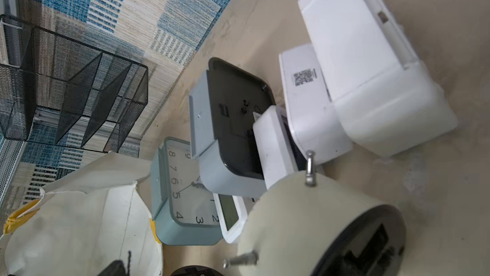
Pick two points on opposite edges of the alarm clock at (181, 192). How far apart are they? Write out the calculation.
Physical size ≈ 15.0 cm
Edges: (173, 137), (190, 244)
Size in the image = √((190 − 173)² + (244 − 137)²) = 108 px
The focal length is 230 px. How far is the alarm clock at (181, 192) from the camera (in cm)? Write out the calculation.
Depth = focal length × physical size / size in the image = 230 × 15.0 / 108 = 31.9 cm
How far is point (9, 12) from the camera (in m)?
0.468
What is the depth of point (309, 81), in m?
0.180
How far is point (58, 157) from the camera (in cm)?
79.6
